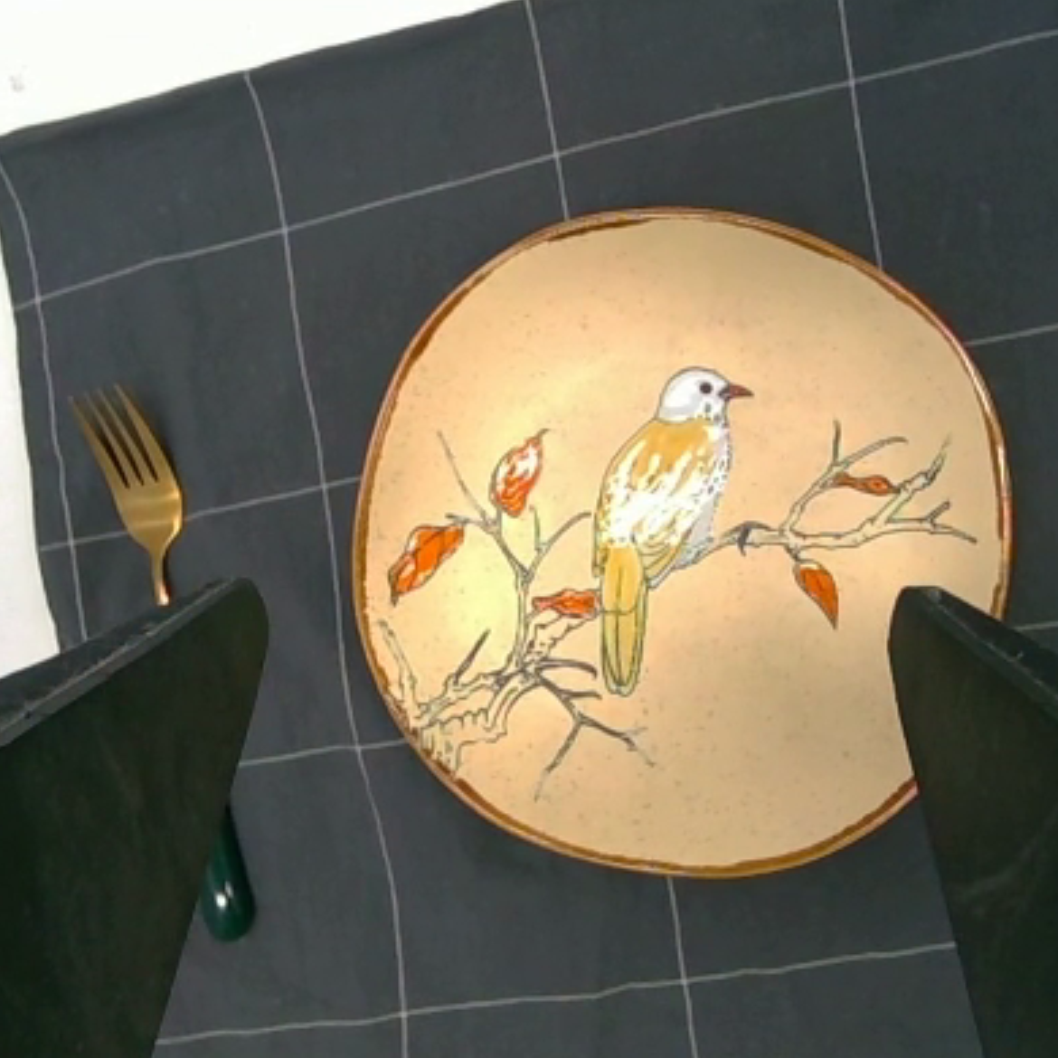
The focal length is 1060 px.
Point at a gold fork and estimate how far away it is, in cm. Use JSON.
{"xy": [142, 495], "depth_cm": 36.6}
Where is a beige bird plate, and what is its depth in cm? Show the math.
Location: (682, 538)
Edge pixels: (534, 838), (816, 239)
Apparent size = √((816 - 534)² + (838 - 239)²) = 662 px
Physical size ≈ 19.6 cm
Distance from the camera = focal length · physical size / apparent size = 1060 · 19.6 / 662 = 31.4 cm
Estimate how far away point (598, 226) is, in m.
0.321
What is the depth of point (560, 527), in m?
0.336
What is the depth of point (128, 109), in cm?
37.0
